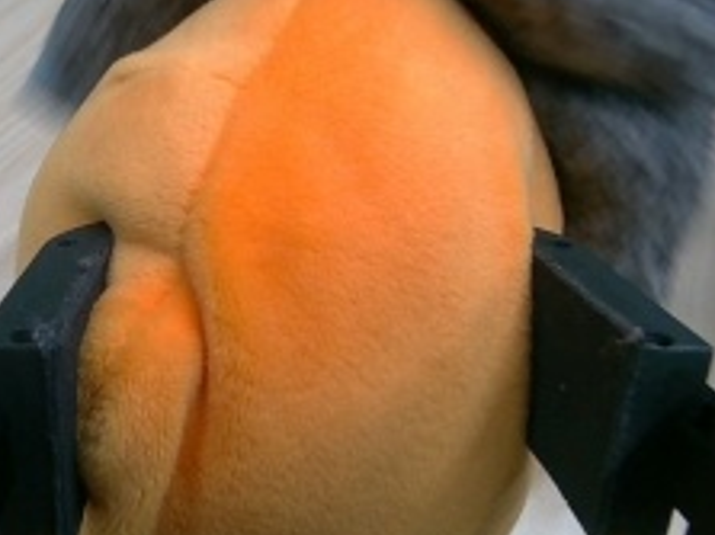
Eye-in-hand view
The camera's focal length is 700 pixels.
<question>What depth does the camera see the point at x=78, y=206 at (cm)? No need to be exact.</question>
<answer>9 cm</answer>
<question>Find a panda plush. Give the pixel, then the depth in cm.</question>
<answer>not in view</answer>
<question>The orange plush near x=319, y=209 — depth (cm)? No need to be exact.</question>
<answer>8 cm</answer>
